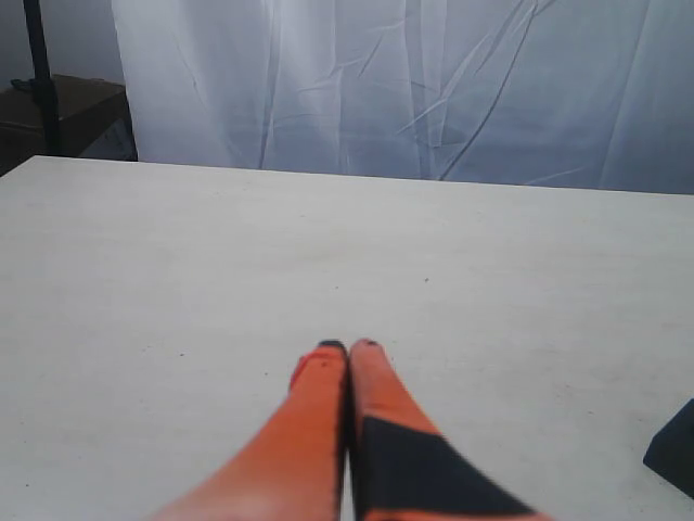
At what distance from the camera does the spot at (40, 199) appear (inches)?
Around 24 in.
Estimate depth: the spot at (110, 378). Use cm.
Around 37 cm.
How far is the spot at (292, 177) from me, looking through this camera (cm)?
Around 69 cm.
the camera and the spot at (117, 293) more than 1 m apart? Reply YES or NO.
NO.
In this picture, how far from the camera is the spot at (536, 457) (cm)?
Around 33 cm.
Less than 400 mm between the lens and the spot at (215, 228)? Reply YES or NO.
NO.
